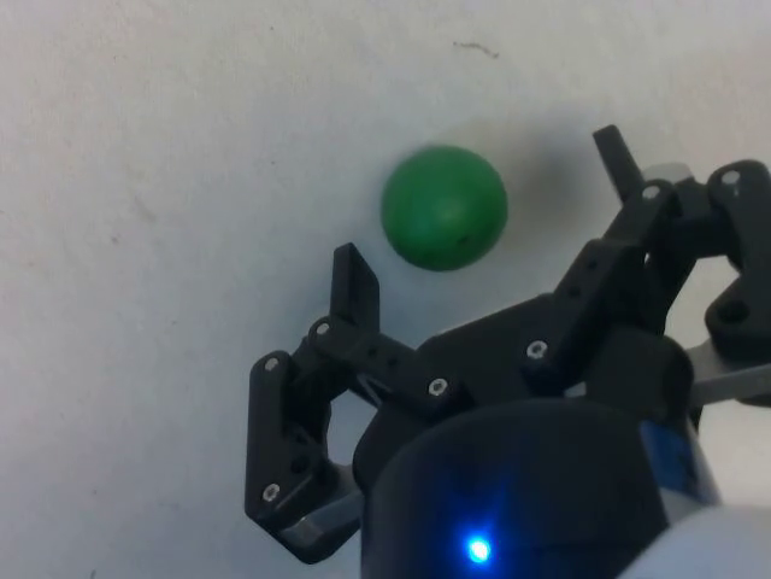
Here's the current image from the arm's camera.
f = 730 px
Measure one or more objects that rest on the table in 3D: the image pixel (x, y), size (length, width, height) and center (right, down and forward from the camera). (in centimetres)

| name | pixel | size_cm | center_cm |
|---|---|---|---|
| green ball | [443, 208] | [4.0, 3.5, 4.1] | [1.9, -3.2, 25.4] |

